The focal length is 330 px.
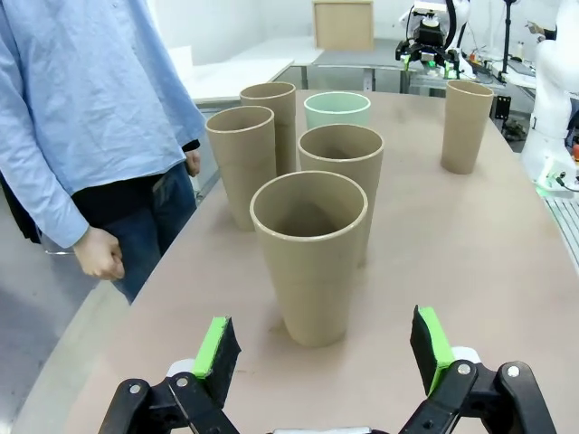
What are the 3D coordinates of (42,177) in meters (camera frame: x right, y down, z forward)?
(-0.397, -0.072, 0.416)

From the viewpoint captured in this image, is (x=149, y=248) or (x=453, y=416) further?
(x=149, y=248)

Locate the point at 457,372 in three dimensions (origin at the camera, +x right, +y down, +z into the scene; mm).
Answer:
(50, 45, 82)

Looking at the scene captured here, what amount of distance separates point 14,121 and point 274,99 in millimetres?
420

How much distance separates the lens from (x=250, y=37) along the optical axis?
2.89 meters

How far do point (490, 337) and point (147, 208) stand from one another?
24.97 inches

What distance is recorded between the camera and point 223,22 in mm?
2344

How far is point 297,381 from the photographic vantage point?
294 millimetres

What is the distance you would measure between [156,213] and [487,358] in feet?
2.22

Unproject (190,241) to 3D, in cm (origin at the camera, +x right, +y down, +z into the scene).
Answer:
(-14.6, 2.9, 46.7)

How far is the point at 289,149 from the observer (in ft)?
1.73

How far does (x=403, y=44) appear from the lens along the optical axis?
680 mm

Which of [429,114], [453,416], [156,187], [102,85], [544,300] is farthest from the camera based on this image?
[429,114]

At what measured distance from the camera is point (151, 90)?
521 millimetres

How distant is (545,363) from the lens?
257 mm

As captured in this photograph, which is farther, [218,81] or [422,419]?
[218,81]

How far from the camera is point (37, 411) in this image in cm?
103.0

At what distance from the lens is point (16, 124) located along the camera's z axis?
0.37 meters

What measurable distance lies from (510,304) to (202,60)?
7.930 feet

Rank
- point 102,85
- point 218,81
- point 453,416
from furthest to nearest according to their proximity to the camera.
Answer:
point 218,81 → point 102,85 → point 453,416

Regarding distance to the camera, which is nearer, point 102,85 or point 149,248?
point 102,85

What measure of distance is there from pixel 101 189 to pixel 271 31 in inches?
134.81

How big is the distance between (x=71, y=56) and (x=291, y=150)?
40.3 cm
